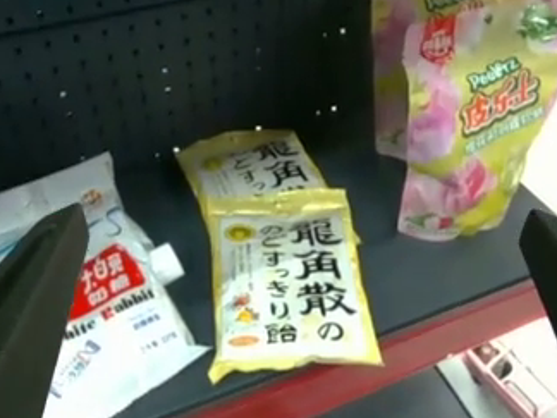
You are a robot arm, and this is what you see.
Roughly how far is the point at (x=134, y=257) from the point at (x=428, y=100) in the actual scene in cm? 26.5cm
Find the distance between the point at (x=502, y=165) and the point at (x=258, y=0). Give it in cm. 27.9cm
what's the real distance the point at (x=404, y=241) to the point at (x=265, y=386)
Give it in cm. 20.1cm
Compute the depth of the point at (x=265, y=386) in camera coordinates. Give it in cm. 42.2cm
